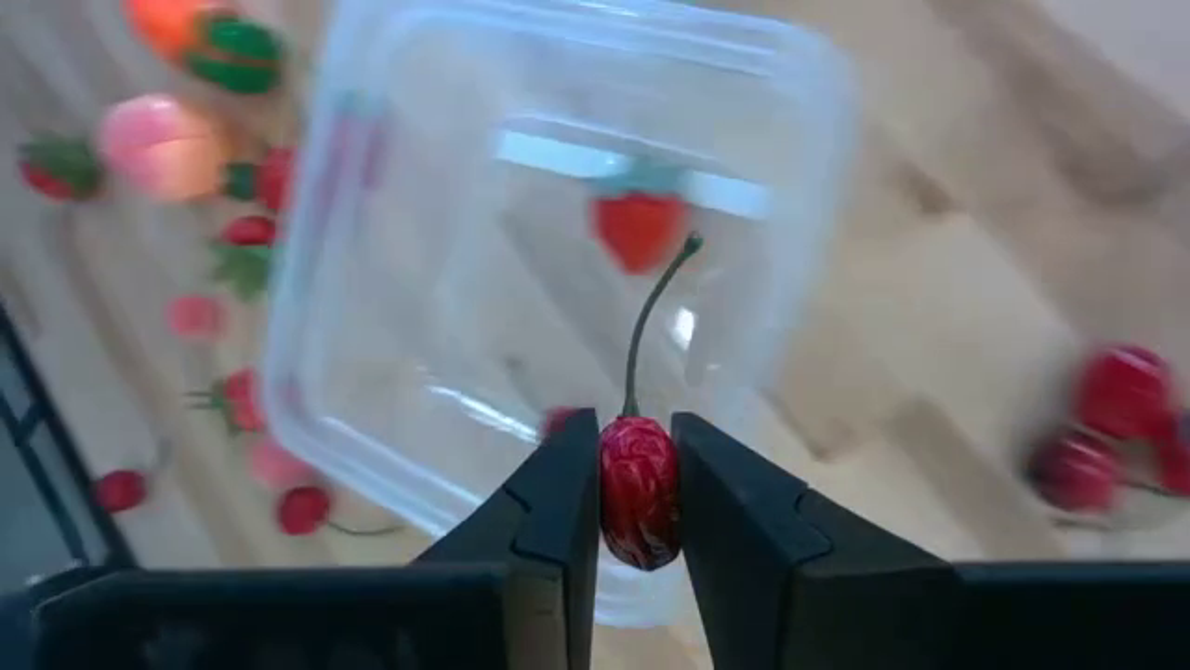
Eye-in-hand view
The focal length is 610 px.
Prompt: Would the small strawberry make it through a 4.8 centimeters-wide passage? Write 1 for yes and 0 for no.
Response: 1

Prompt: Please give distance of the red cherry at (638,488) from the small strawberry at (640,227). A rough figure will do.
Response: 15 centimeters

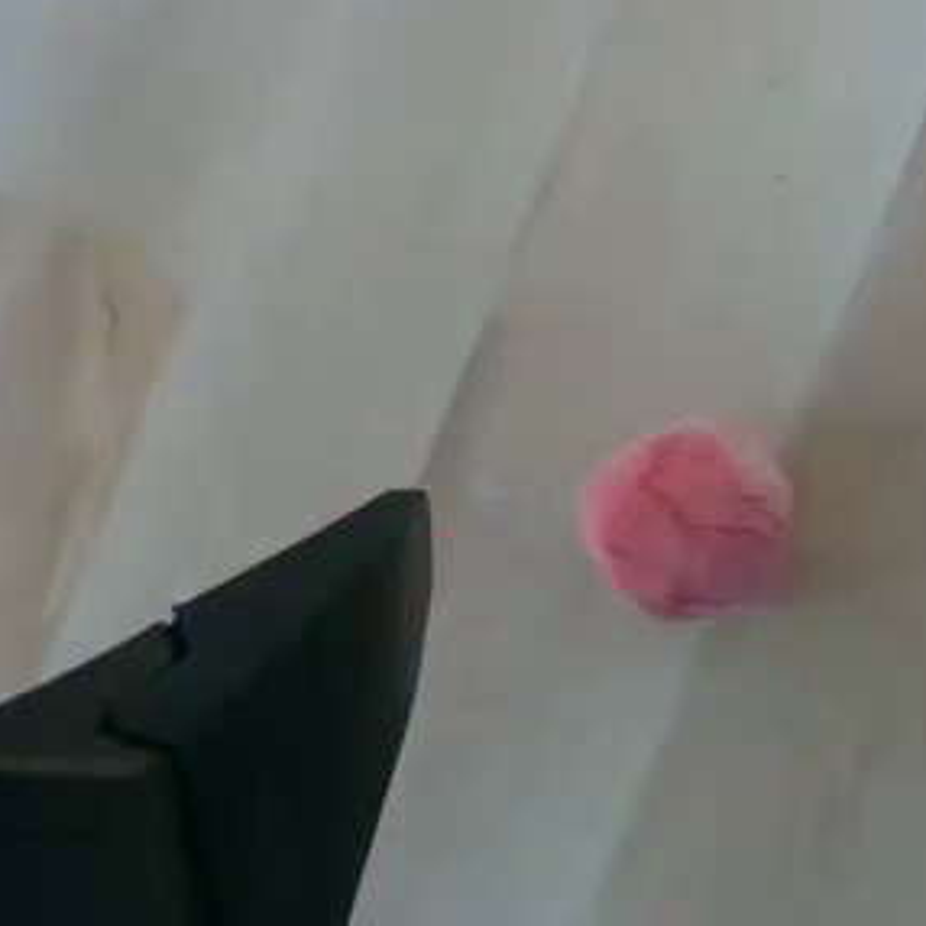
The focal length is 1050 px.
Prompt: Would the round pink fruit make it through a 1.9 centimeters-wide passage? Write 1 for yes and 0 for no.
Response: 0

